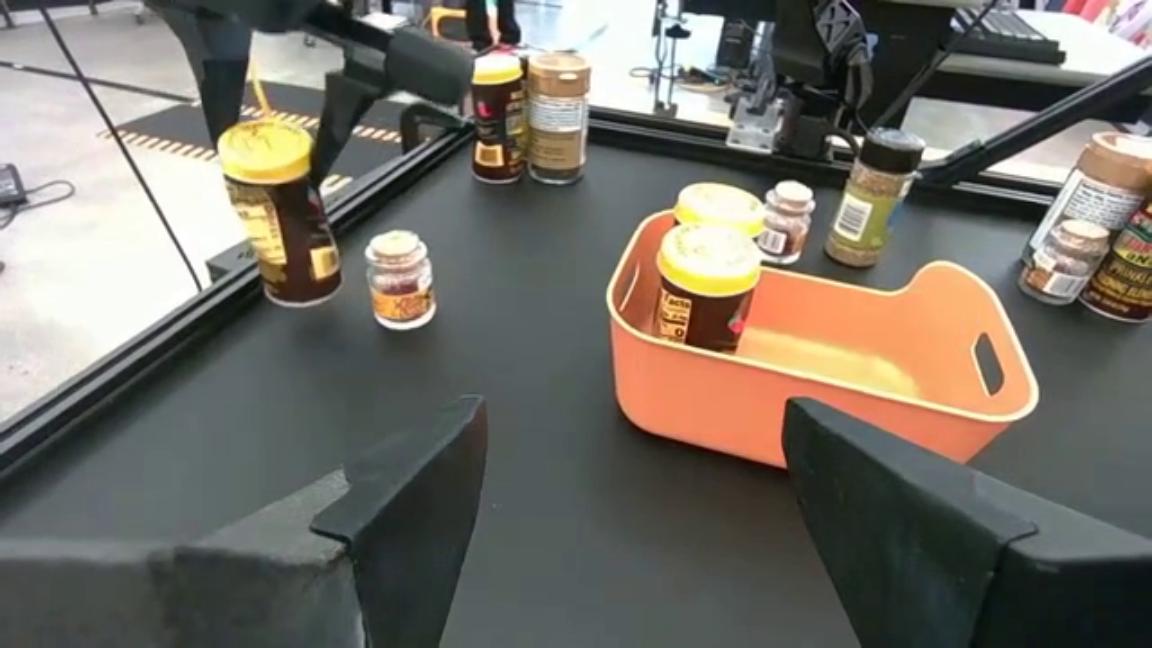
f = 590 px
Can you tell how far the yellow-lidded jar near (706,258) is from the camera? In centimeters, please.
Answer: The yellow-lidded jar near (706,258) sits about 27.7cm away.
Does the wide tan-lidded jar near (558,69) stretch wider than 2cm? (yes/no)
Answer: Yes.
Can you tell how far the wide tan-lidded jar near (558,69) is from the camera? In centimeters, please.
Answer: 52.4cm, roughly.
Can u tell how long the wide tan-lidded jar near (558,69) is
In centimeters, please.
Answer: It's about 11.8cm long.
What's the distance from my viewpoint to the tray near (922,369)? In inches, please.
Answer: 14.2in, roughly.
